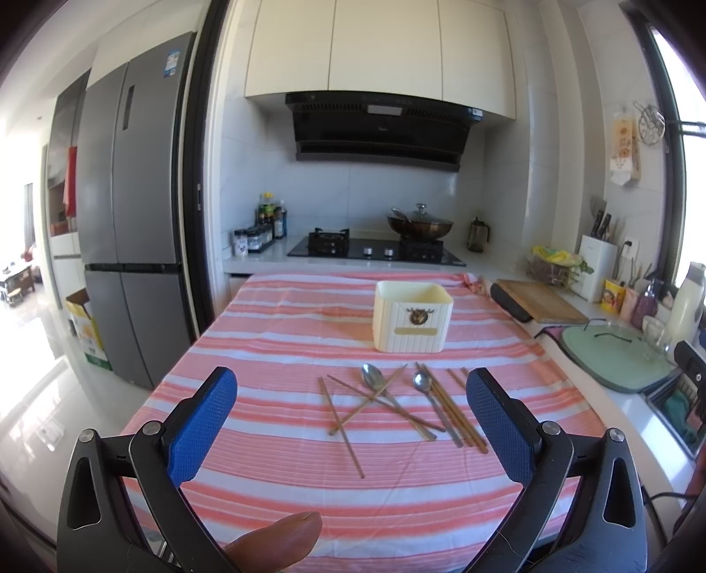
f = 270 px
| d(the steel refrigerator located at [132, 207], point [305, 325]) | 0.97 m. |
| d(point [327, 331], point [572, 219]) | 1.10 m. |
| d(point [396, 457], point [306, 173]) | 1.44 m. |
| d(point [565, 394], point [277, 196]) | 1.55 m. |
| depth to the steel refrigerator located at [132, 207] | 0.86 m. |
